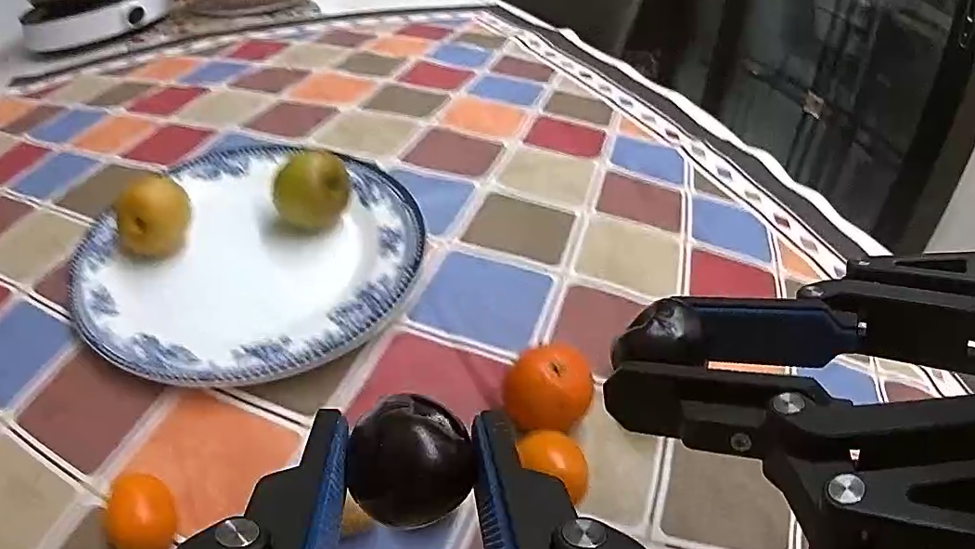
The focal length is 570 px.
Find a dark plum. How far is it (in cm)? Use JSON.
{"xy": [413, 457], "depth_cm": 10.6}
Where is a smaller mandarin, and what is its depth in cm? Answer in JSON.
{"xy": [142, 514], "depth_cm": 18.6}
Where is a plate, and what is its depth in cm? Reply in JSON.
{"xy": [390, 247], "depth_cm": 33.1}
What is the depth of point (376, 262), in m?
0.324
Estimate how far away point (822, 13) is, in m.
1.002
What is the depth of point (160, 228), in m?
0.311
